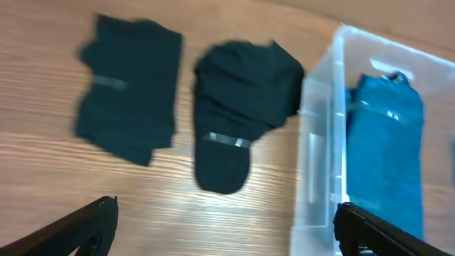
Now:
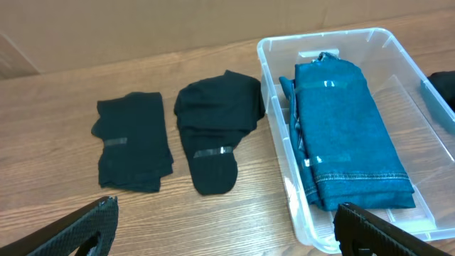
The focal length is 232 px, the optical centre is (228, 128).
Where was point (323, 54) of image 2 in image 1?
[399, 75]
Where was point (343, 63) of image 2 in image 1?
[415, 95]
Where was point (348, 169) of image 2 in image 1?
hidden
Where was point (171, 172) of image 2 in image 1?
[169, 146]
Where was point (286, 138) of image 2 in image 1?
[341, 177]
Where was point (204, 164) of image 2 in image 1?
[214, 152]
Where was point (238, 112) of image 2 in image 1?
[272, 100]
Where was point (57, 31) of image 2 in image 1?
out of view
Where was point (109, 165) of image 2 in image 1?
[93, 111]
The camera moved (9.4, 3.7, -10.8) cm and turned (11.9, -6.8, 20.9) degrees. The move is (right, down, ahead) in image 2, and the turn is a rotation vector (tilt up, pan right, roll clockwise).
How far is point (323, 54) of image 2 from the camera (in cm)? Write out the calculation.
Match in image 1: (399, 75)
Lens distortion: small
Corrected for the turn = (399, 75) rotated by (-11.9, 6.8, -20.9) degrees = (410, 56)
Disparity in x = 410 - 323 = 87 px
Pixels from centre = 410 - 228 = 182 px
Depth = (focal length * move right - pixels from centre * move ahead) / disparity = (232 * 9.4 - 182 * (-10.8)) / 87 = (2180.8 - (-1965.6)) / 87 = 4146.4 / 87 = 47.7 cm
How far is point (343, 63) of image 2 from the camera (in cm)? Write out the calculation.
Match in image 1: (415, 95)
Lens distortion: small
Corrected for the turn = (415, 95) rotated by (-11.9, 6.8, -20.9) degrees = (438, 68)
Disparity in x = 438 - 343 = 95 px
Pixels from centre = 438 - 228 = 210 px
Depth = (focal length * move right - pixels from centre * move ahead) / disparity = (232 * 9.4 - 210 * (-10.8)) / 95 = (2180.8 - (-2268)) / 95 = 4448.8 / 95 = 46.8 cm
